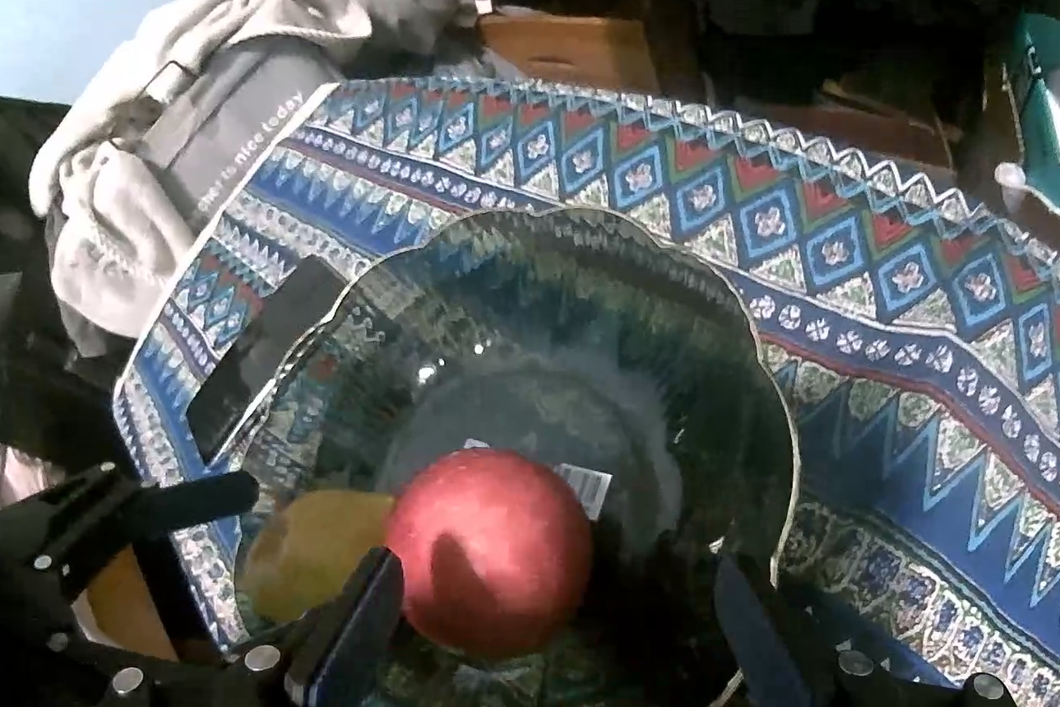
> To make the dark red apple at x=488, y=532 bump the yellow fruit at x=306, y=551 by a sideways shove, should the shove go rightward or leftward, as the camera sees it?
leftward
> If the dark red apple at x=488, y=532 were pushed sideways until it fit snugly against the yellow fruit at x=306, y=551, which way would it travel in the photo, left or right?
left
